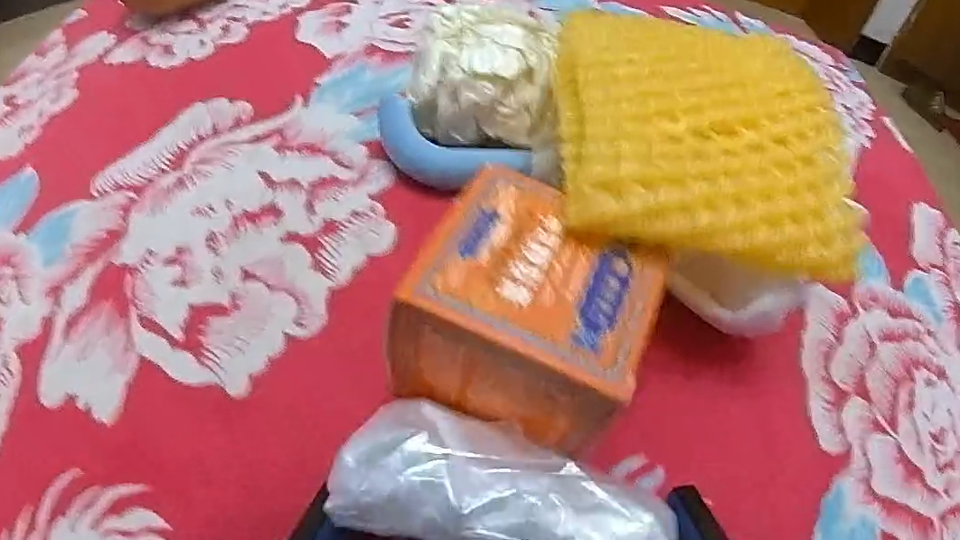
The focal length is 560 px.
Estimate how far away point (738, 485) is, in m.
0.143
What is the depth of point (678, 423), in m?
0.150
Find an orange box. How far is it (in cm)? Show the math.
Position in the image: (515, 319)
Edges: (412, 268), (643, 348)
Apparent span = sqrt((643 - 412)^2 + (348 - 268)^2) = 244 px
True span: about 4.7 cm
Depth = focal length * true span / apparent span = 560 * 4.7 / 244 = 10.8 cm
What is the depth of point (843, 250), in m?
0.114
